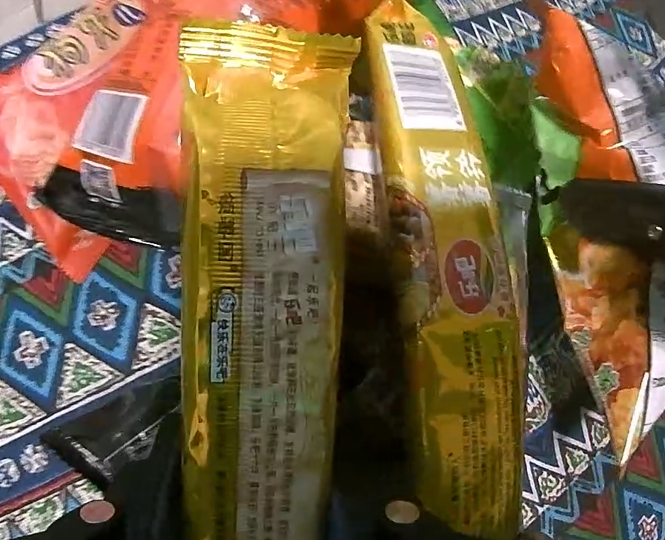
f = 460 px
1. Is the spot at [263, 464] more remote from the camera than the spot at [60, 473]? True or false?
false
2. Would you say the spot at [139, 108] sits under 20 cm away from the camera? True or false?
true
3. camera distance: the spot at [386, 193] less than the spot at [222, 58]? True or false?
false
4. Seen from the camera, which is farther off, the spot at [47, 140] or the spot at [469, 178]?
the spot at [47, 140]
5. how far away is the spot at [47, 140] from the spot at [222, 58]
10.2 cm
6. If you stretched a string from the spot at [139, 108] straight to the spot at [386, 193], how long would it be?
7.7 cm
